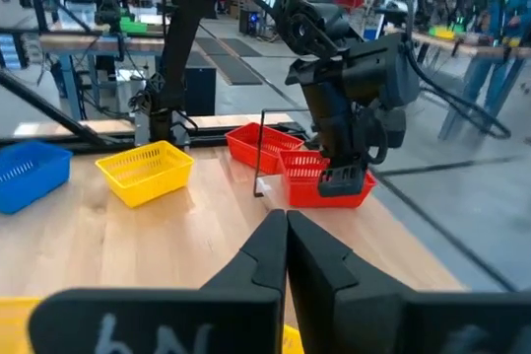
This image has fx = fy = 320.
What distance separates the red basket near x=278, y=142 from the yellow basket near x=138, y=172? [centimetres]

33.5 centimetres

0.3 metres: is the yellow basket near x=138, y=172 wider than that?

no

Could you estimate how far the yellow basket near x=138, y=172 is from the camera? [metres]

0.656 metres

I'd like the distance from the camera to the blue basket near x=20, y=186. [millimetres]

544 millimetres

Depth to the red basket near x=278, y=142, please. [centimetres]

78.6 centimetres

